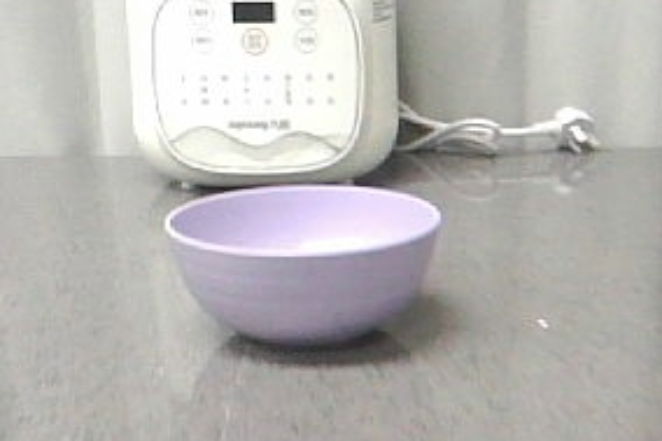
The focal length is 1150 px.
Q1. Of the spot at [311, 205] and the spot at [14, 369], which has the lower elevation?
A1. the spot at [14, 369]

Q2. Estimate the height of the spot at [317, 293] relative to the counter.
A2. 0.040 meters

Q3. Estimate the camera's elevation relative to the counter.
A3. 0.200 meters

